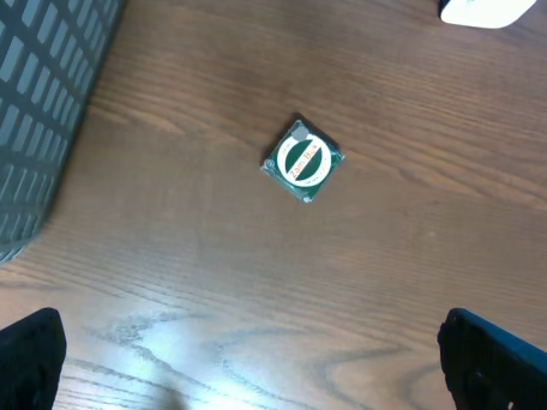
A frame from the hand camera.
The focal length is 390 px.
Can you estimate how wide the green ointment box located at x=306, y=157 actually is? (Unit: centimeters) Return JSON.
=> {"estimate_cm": 6.4}
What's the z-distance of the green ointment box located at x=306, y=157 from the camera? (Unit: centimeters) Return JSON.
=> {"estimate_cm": 40.5}
